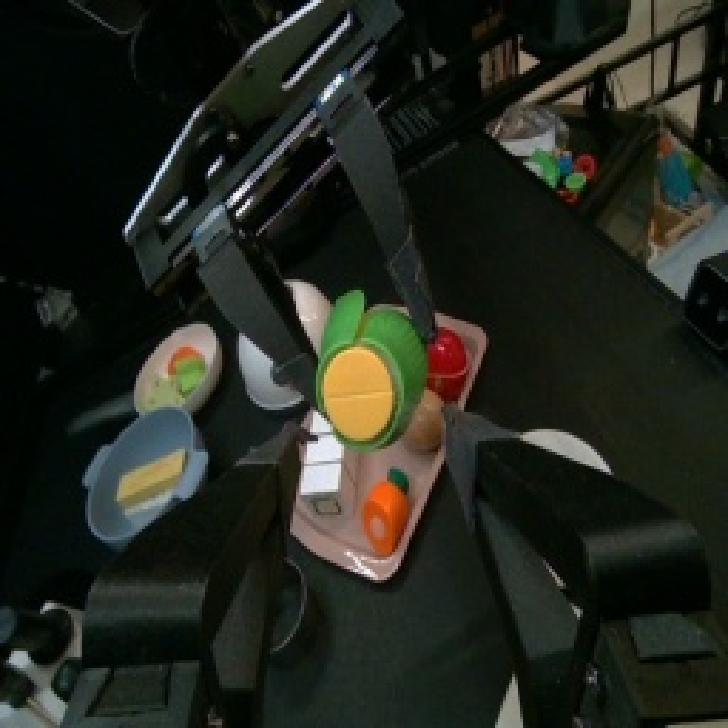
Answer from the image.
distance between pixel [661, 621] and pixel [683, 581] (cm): 0.6
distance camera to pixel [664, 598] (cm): 7.1
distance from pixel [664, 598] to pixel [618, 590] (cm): 0.8
